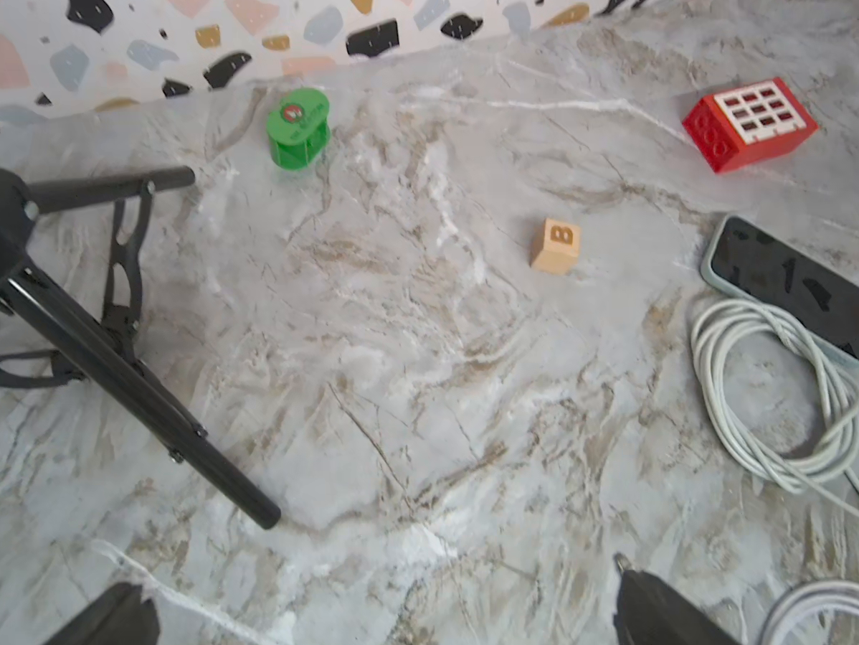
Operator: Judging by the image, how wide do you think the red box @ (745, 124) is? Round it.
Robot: 7 cm
